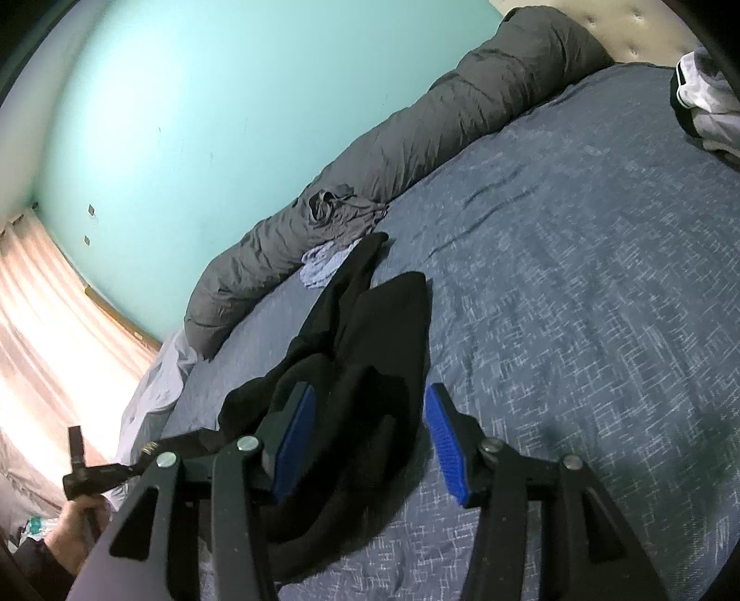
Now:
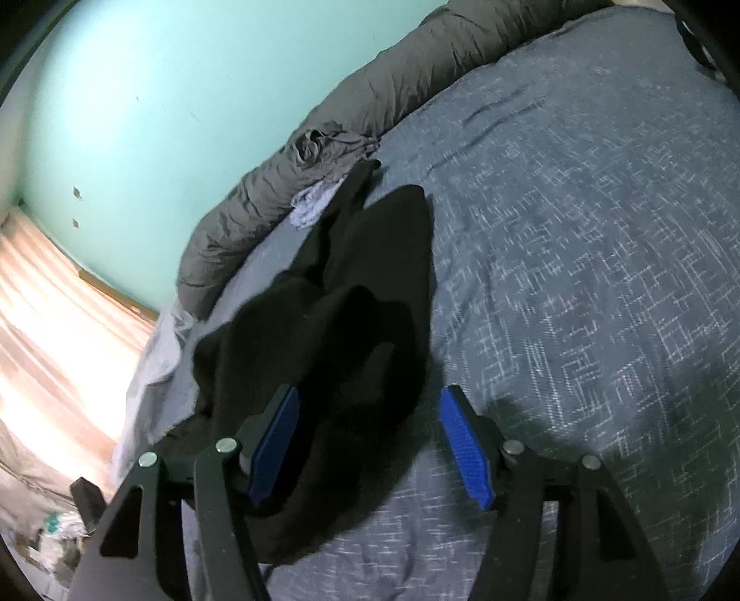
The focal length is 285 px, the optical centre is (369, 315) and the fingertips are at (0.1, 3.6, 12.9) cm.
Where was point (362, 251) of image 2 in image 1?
[369, 328]
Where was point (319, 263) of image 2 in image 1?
[330, 331]
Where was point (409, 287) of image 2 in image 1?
[407, 365]
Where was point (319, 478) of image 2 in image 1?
[335, 513]
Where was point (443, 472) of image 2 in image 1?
[427, 508]
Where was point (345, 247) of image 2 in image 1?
[355, 322]
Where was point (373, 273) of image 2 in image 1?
[378, 350]
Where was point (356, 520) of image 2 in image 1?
[359, 546]
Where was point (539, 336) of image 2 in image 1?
[503, 414]
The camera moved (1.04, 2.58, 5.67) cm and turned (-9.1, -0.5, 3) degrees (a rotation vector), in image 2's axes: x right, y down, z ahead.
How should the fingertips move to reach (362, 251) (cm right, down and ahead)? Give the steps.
Same point in image 1: (369, 328)
Lens distortion: small
Without the rotation = (369, 328) rotated by (9.1, 0.5, -3) degrees = (371, 283)
Shift in y = 283 − 251 = 32 px
Pixels from centre = 283 − 315 = -32 px
Depth = (focal length × move down − pixels from centre × move ahead) ÷ shift = (285 × 2.58 − (-32) × 5.67) ÷ 32 = (735.3 − (-181.44)) ÷ 32 = 916.74 ÷ 32 = 28.6 cm
Right of the camera ≈ -0.8 cm
Down from the camera ≈ -6.6 cm
Offset = (right, down, depth) − fingertips = (-0.8, -6.6, 28.6) − (0.1, 3.6, 12.9) = (-0.9, -10.2, 15.7) cm
Is that point where the fingertips would close? no
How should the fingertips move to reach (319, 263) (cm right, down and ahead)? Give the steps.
Same point in image 1: (330, 331)
Lens distortion: small
Without the rotation = (330, 331) rotated by (9.1, 0.5, -3) degrees = (332, 288)
Shift in y = 288 − 263 = 25 px
Pixels from centre = 288 − 315 = -27 px
Depth = (focal length × move down − pixels from centre × move ahead) ÷ shift = (285 × 2.58 − (-27) × 5.67) ÷ 25 = (735.3 − (-153.09)) ÷ 25 = 888.39 ÷ 25 = 35.5 cm
Right of the camera ≈ -6.4 cm
Down from the camera ≈ -6.6 cm
Offset = (right, down, depth) − fingertips = (-6.4, -6.6, 35.5) − (0.1, 3.6, 12.9) = (-6.5, -10.2, 22.6) cm
Is that point where the fingertips would close? no
